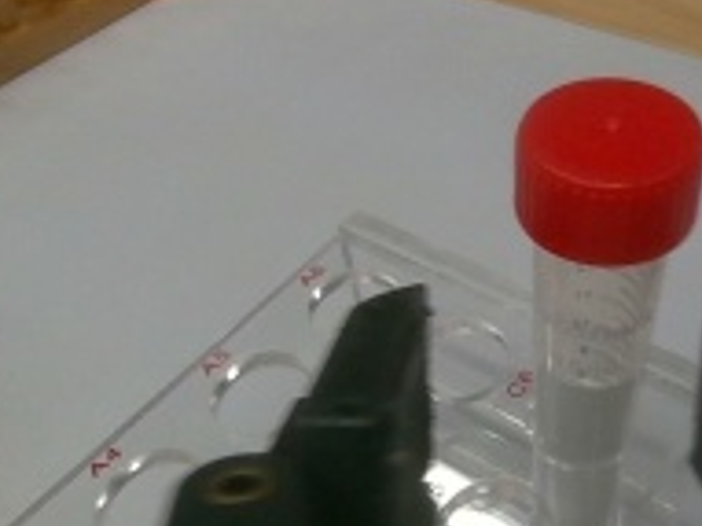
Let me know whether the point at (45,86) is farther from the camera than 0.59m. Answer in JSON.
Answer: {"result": false}
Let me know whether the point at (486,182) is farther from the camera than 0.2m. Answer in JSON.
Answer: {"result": true}
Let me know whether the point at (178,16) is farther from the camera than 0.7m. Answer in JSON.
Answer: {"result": false}
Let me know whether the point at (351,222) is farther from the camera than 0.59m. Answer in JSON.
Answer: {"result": false}
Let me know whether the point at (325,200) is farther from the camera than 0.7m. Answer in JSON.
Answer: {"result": false}
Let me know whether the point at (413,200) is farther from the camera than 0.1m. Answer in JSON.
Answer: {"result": true}
